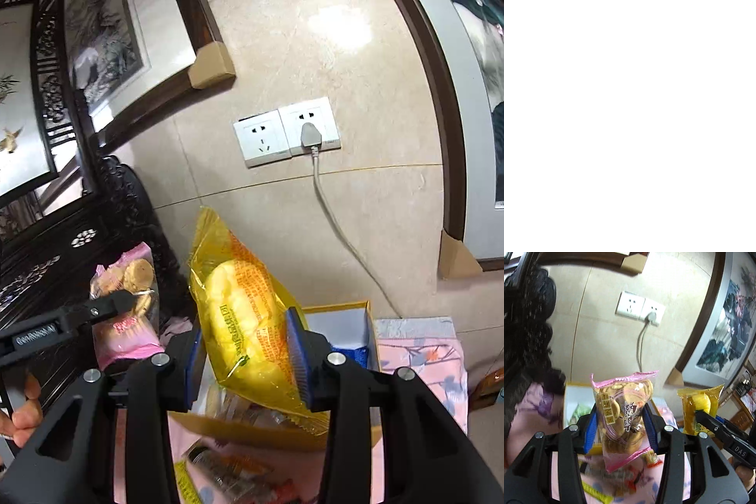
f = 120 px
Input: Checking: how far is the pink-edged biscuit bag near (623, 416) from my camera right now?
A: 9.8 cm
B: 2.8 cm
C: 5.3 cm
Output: A
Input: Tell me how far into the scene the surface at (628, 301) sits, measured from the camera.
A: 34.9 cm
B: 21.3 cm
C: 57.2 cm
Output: A
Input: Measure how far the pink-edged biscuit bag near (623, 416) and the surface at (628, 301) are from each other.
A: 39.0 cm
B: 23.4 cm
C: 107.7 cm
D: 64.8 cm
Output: A
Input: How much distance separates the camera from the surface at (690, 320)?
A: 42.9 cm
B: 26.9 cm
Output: A
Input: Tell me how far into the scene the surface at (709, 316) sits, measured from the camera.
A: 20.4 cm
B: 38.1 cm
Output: B
